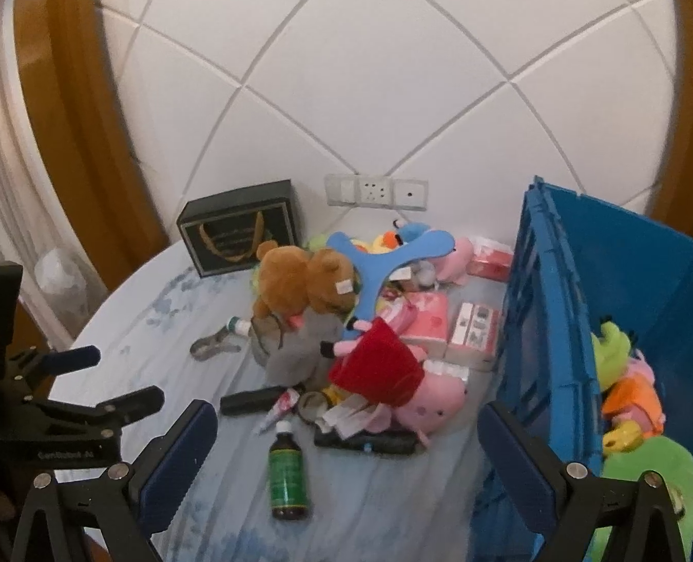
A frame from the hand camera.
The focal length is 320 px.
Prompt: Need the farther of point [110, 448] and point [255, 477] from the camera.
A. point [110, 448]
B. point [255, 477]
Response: B

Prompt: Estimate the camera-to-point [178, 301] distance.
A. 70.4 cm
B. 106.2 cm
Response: A

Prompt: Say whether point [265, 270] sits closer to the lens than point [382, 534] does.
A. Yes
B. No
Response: B

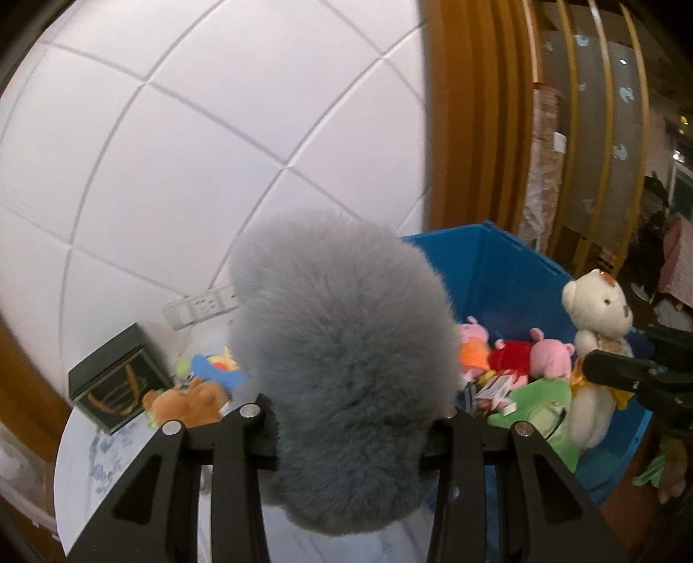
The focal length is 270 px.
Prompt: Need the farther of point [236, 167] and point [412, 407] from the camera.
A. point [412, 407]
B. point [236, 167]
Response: B

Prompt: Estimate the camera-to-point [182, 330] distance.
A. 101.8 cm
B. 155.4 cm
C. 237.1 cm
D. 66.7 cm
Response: D

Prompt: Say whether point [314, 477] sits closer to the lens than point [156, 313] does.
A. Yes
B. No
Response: A

